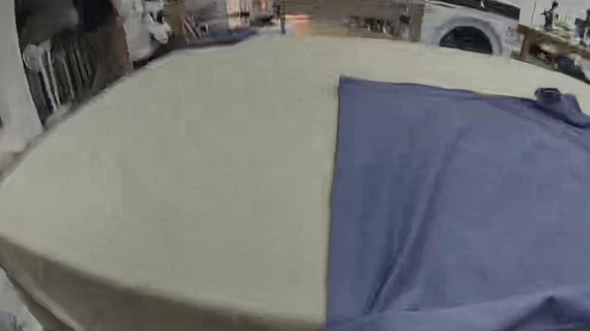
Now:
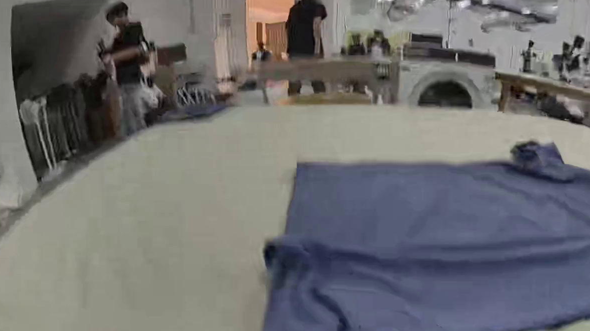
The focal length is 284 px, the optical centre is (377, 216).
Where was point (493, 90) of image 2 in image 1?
[514, 43]
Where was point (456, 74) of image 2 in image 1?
[479, 21]
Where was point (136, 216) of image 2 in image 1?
[174, 122]
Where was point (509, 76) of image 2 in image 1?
[532, 31]
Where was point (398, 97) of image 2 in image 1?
[421, 38]
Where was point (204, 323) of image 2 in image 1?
[266, 204]
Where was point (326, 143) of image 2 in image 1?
[360, 67]
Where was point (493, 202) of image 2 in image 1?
[521, 131]
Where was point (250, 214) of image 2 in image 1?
[299, 118]
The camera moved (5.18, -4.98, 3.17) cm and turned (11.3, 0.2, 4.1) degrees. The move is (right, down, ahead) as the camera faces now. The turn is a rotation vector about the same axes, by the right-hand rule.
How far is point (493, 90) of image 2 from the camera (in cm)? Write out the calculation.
In image 1: (514, 43)
Lens distortion: too large to triangulate
Estimated depth ~ 152.9 cm
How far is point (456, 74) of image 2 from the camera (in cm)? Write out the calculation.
In image 1: (479, 21)
Lens distortion: too large to triangulate
Estimated depth ~ 147.4 cm
